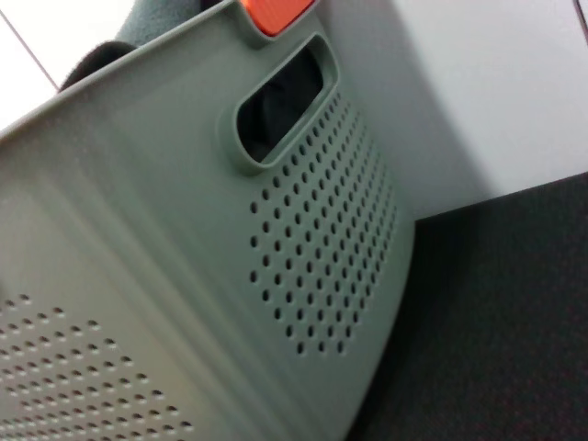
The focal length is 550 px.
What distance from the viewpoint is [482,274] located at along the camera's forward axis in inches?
12.40

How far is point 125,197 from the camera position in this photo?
18.6 cm

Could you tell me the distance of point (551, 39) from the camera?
12.27 inches

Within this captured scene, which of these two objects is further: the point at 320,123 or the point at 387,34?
the point at 387,34

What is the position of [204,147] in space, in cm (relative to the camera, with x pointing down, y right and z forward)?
(-2.8, -3.6, 20.8)

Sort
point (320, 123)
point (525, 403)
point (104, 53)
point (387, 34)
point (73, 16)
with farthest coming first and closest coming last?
point (73, 16) > point (387, 34) > point (320, 123) > point (525, 403) > point (104, 53)

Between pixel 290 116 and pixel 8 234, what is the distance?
0.129 meters

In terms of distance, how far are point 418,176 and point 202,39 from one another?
0.700 ft

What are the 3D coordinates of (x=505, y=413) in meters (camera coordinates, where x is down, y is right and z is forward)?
(0.079, 0.085, 0.231)

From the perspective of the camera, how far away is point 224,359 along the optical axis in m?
0.214

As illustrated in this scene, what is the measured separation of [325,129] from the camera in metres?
0.281

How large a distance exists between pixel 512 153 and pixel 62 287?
27.3cm

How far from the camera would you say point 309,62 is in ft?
0.953

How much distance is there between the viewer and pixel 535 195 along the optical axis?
0.357 m

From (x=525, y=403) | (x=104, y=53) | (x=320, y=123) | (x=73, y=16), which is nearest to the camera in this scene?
(x=104, y=53)

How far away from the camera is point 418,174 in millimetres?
386

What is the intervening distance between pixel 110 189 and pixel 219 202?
0.041 metres

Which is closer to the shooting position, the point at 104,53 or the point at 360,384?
the point at 104,53

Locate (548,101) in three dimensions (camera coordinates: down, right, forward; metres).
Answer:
(-0.070, 0.145, 0.328)

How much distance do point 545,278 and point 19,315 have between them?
0.244 m

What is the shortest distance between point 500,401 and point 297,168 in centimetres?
13.3

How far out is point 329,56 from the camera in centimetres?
29.6

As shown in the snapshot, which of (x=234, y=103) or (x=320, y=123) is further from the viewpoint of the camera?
(x=320, y=123)
